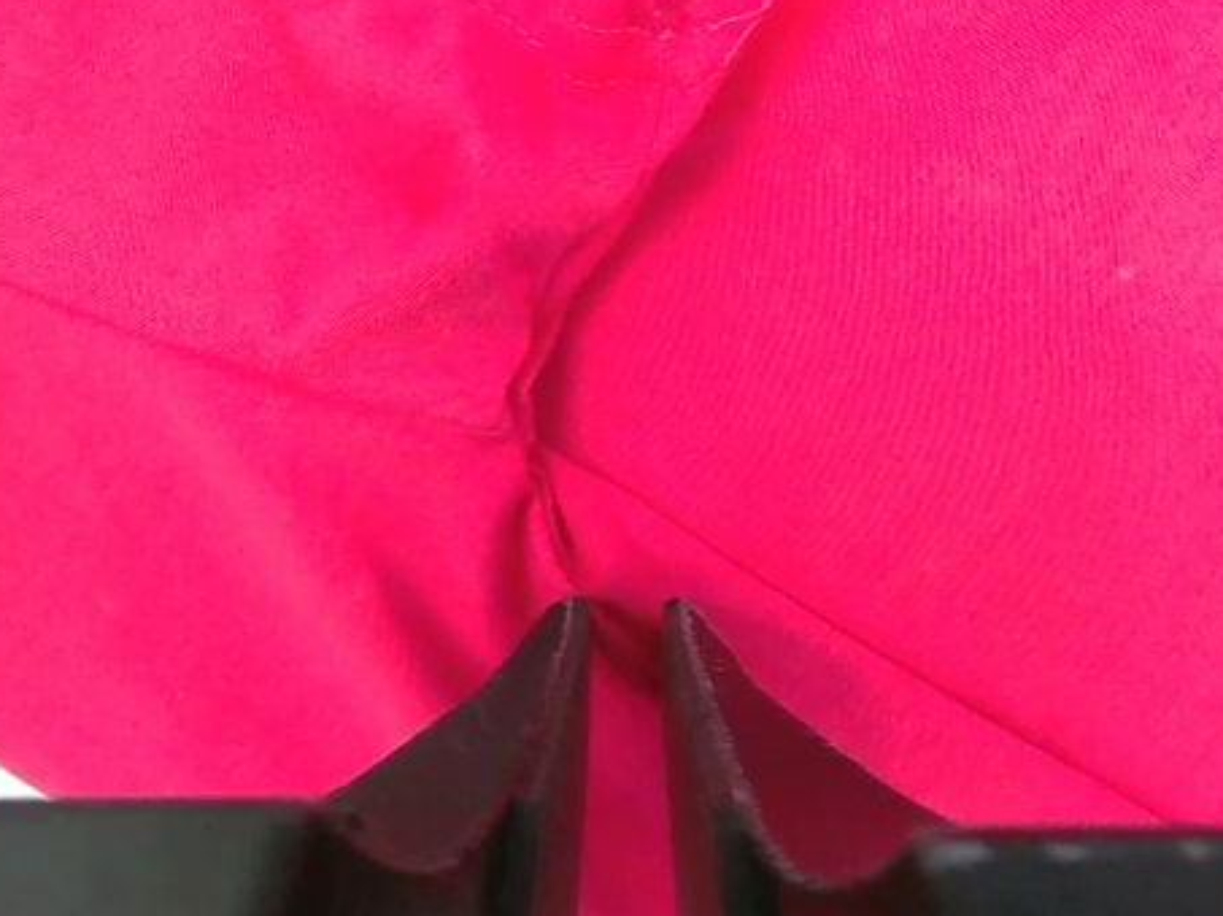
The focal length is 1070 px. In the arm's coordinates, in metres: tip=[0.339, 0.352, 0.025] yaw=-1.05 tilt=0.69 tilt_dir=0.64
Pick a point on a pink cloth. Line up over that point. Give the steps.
Pink cloth: at (306, 255)
Where the gripper would land: (624, 620)
Gap right in the image: about -0.040 m
Gap up in the image: about 0.051 m
Image right, in the arm's axes = (cos(yaw), sin(yaw)) = (cos(-1.05), sin(-1.05)) = (0.498, -0.867)
Image up, in the arm's axes = (-sin(yaw), cos(yaw)) = (0.867, 0.498)
Move = gap right * image right + gap up * image up = -0.040 * (0.498, -0.867) + 0.051 * (0.867, 0.498) = (0.024, 0.060) m
New position = tip + move = (0.339, 0.352) + (0.024, 0.060) = (0.363, 0.412) m
Length of the move = sqrt(0.024^2 + 0.060^2) = 0.065 m
Already lined up (within 0.02 m)? 0.065 >= 0.02, so no
